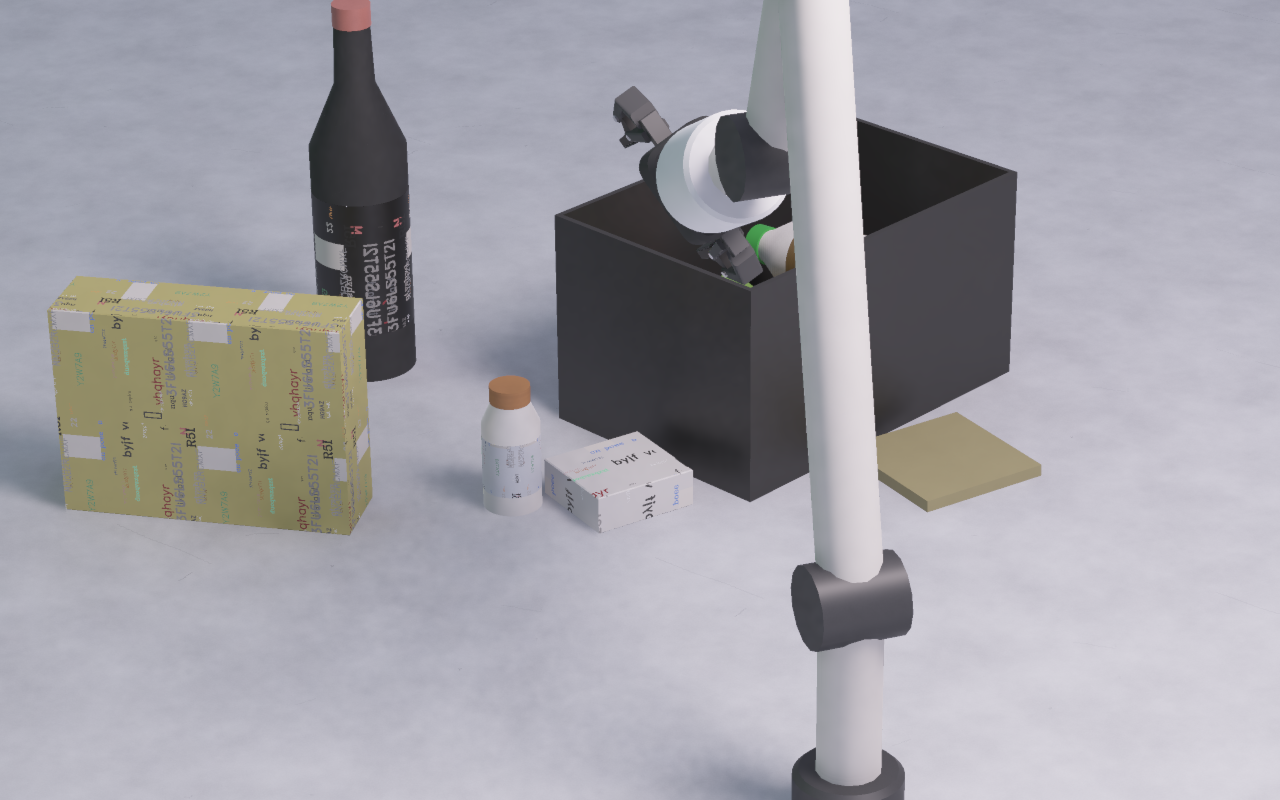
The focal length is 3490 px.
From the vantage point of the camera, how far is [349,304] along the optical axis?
2.489 m

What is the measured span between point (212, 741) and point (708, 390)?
48.8cm

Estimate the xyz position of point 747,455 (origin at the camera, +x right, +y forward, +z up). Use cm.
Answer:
(7.8, 254.3, -4.0)

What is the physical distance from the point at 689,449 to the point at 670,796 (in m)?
0.437

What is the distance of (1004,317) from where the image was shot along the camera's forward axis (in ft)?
8.927

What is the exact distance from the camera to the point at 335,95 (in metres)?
2.664

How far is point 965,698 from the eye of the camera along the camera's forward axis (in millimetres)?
2309

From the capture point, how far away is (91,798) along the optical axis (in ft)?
7.257

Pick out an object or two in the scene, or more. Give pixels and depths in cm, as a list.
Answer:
- box (618, 482): 252.6 cm

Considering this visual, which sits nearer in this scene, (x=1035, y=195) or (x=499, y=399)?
(x=499, y=399)

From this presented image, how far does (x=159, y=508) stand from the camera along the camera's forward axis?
2.542 metres

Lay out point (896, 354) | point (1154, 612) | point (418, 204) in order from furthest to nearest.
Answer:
point (418, 204)
point (896, 354)
point (1154, 612)

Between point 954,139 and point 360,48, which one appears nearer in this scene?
point 360,48

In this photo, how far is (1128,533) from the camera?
251.0 centimetres

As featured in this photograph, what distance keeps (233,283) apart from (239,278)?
11 mm

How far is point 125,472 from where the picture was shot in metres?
2.534

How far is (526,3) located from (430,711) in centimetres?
135.7

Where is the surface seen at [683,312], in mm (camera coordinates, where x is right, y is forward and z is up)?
(32, 2541, 64)
